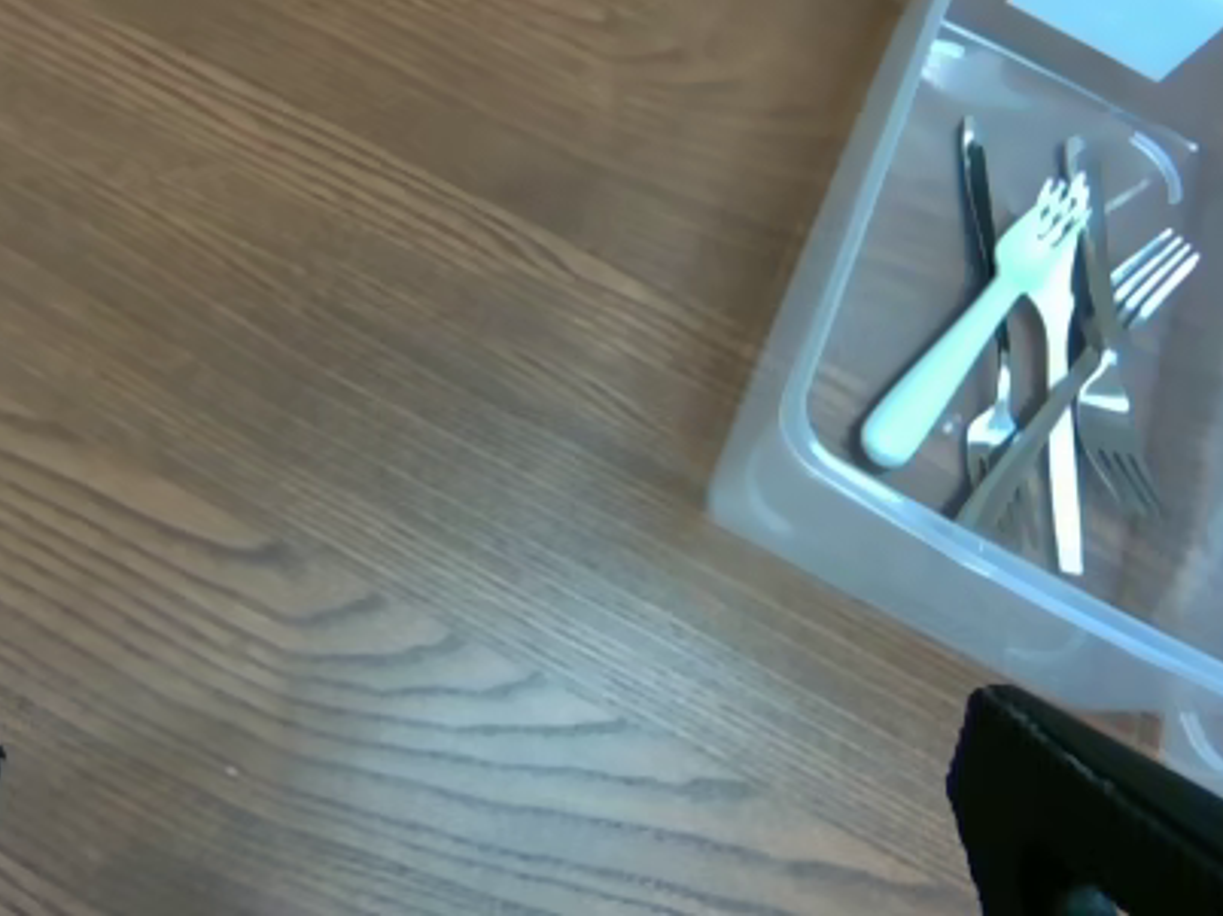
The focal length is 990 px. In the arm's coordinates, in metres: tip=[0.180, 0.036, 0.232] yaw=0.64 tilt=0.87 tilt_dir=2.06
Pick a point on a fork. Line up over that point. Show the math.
Fork: pixel (1041, 235)
Spot straight below the gripper: (349, 765)
Offset right in the picture: about 0.283 m
Offset up in the picture: about 0.213 m
Picture right, in the arm's axes = (cos(yaw), sin(yaw)) = (cos(0.64), sin(0.64)) = (0.802, 0.597)
Picture up, in the arm's axes = (-sin(yaw), cos(yaw)) = (-0.597, 0.802)
Move = offset right * picture right + offset up * picture up = 0.283 * (0.802, 0.597) + 0.213 * (-0.597, 0.802) = (0.100, 0.340) m
New position = tip + move = (0.180, 0.036) + (0.100, 0.340) = (0.280, 0.376) m
Length of the move = sqrt(0.100^2 + 0.340^2) = 0.354 m
Already lined up (within 0.02 m)? 0.354 >= 0.02, so no
